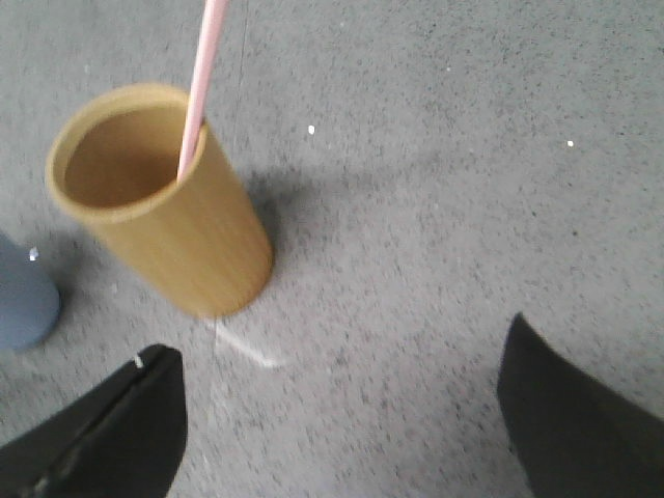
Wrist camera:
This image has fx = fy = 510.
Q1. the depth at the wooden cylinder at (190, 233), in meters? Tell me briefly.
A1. From where the picture was taken, the wooden cylinder at (190, 233) is about 0.261 m away.

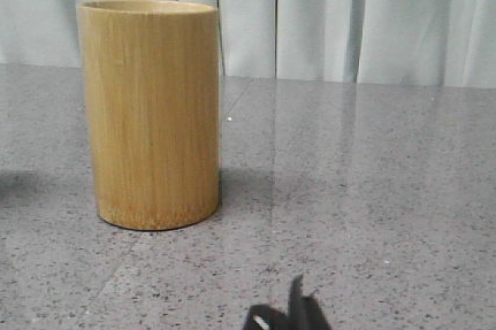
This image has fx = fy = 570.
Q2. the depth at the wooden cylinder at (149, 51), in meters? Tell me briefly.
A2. From where the picture was taken, the wooden cylinder at (149, 51) is about 0.310 m away.

